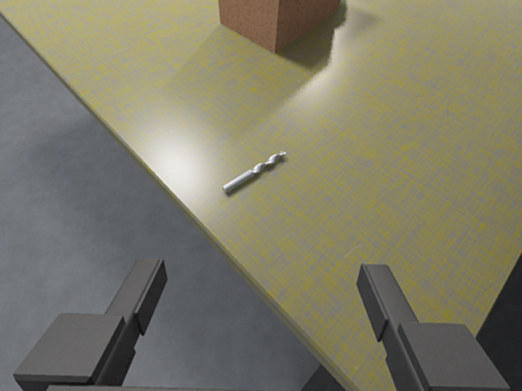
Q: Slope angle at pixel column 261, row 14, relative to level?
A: roughly 90 degrees
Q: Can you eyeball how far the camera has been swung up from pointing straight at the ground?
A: roughly 30 degrees
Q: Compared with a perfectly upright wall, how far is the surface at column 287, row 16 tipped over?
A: roughly 0 degrees
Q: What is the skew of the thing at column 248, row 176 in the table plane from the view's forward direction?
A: roughly 49 degrees
